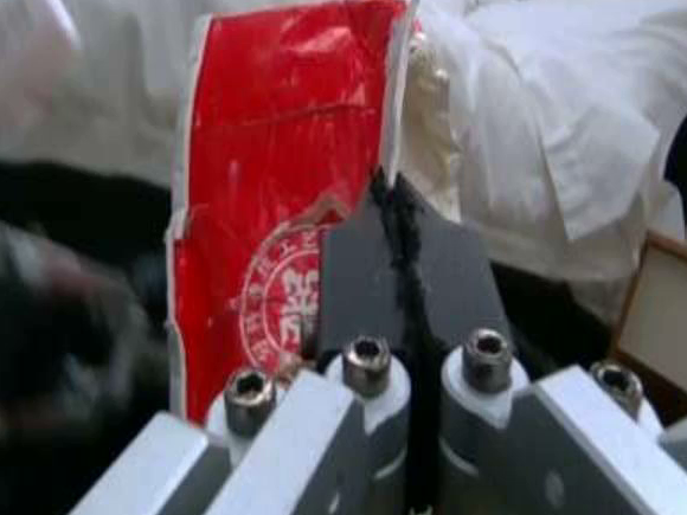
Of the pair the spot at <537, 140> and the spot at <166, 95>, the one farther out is the spot at <537, 140>.
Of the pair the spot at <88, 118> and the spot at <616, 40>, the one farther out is the spot at <616, 40>.
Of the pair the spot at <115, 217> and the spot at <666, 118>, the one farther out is the spot at <666, 118>.
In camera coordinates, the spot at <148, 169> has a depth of 56.2cm.
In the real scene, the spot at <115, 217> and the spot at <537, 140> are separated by 61.0cm, point to point.
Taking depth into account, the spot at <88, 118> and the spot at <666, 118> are 113.6cm apart.
